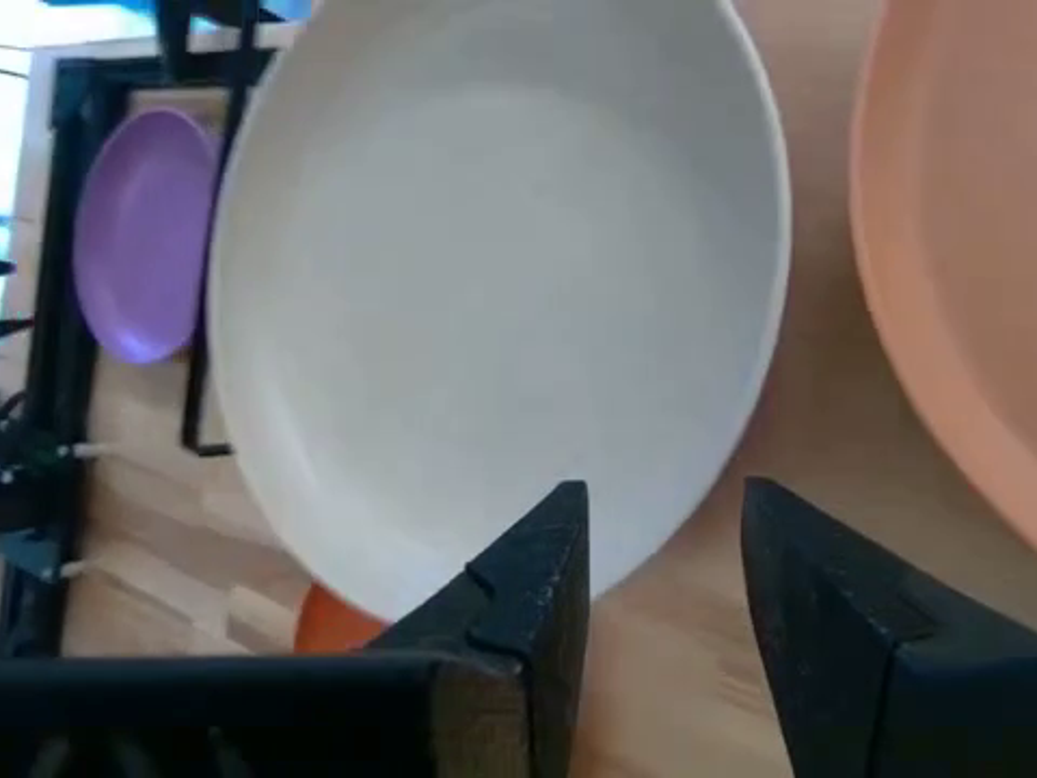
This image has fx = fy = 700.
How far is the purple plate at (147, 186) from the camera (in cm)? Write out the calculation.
Actual span ≈ 19.6 cm
Opposite edges: (123, 359), (158, 110)
Apparent span = √((158 − 123)² + (359 − 110)²) = 251 px
Distance = focal length × actual span / apparent span = 700 × 19.6 / 251 = 54.7 cm
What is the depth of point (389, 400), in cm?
25.1
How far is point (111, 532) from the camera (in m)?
0.594
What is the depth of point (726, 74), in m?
0.187
